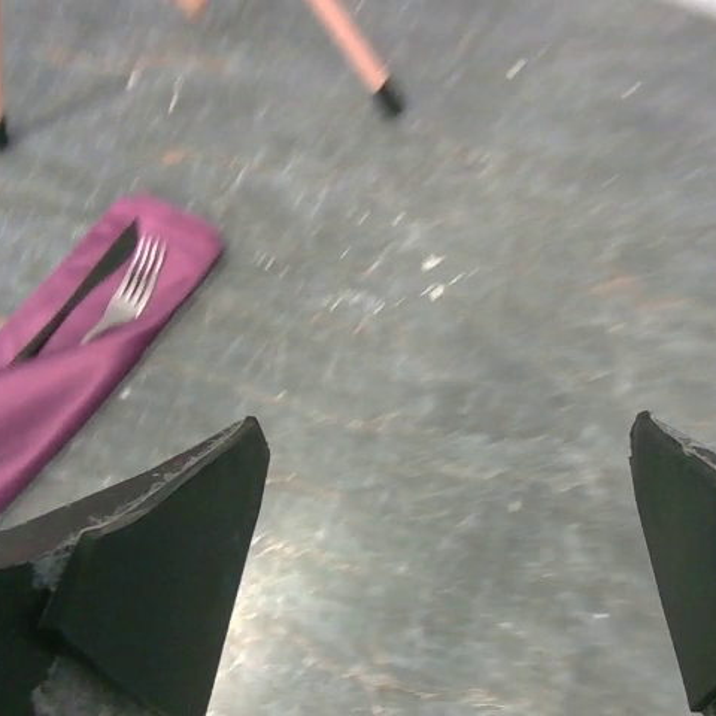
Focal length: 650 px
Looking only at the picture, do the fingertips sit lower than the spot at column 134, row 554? no
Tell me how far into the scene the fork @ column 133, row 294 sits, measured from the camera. ~445mm
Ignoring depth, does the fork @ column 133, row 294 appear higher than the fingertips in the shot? yes
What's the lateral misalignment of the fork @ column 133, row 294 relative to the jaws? left by 220mm
